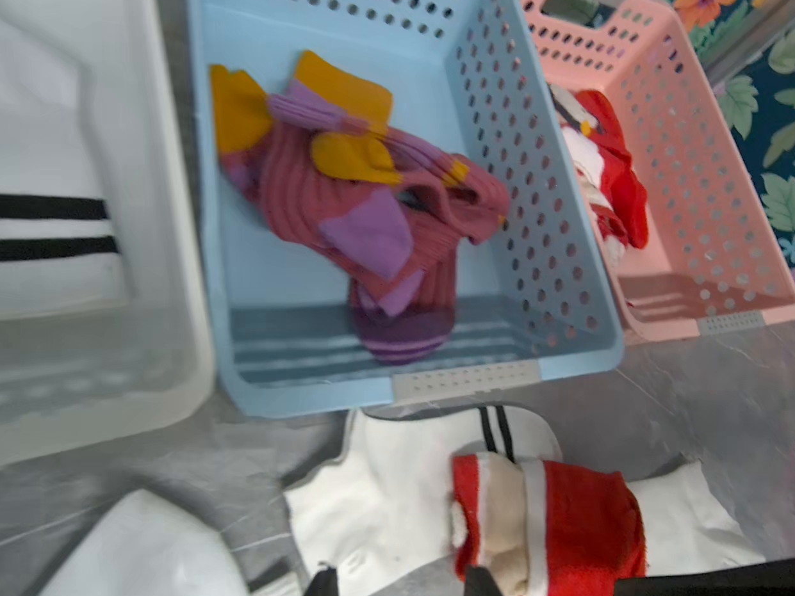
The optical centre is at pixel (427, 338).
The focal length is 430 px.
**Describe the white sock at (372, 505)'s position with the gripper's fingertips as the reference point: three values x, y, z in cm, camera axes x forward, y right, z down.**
[14.4, -2.1, 3.3]

